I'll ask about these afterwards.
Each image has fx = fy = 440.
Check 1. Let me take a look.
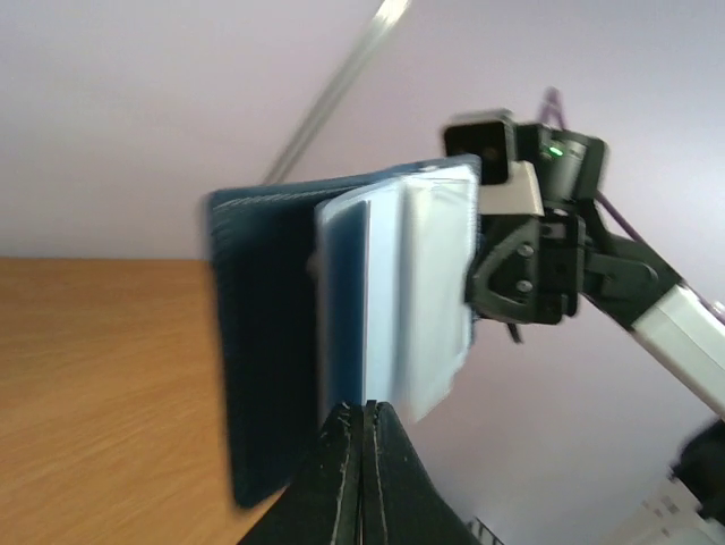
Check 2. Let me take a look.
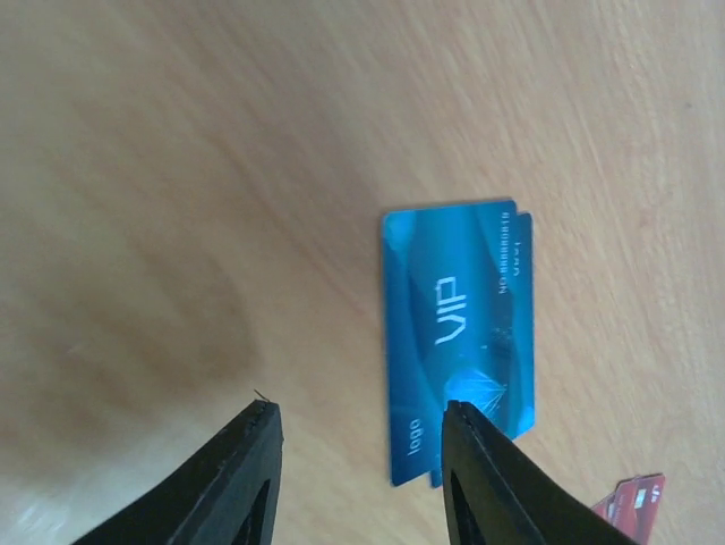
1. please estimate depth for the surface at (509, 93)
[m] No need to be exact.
0.14 meters
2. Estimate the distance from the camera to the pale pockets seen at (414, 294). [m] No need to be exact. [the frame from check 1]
0.17 meters
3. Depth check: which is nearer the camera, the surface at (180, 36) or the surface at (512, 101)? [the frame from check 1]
The surface at (180, 36)
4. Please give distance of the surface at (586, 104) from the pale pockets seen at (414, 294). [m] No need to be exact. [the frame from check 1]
0.70 meters
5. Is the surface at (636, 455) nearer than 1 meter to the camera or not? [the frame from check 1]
Yes
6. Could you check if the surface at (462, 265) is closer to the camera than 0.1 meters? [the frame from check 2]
No
